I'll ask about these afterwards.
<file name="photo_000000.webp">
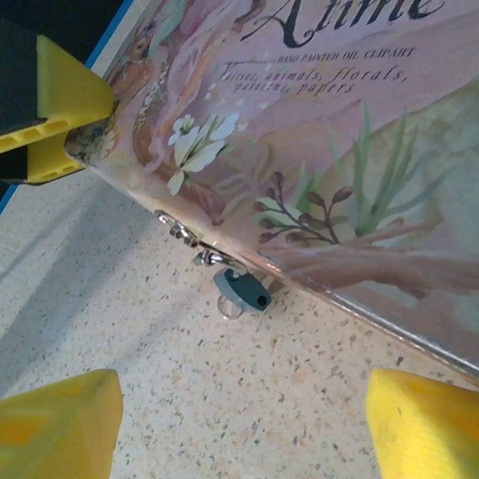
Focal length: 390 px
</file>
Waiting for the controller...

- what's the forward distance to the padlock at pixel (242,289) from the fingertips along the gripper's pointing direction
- About 8.5 cm.
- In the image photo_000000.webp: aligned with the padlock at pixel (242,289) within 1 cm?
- No.
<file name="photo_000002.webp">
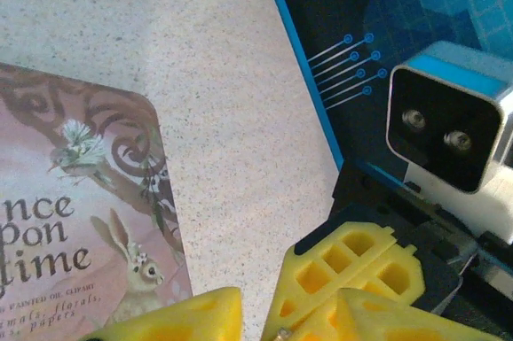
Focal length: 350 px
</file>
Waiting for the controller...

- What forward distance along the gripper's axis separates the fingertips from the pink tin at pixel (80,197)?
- About 9.1 cm.
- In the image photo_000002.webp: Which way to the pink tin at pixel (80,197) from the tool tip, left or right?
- Left.
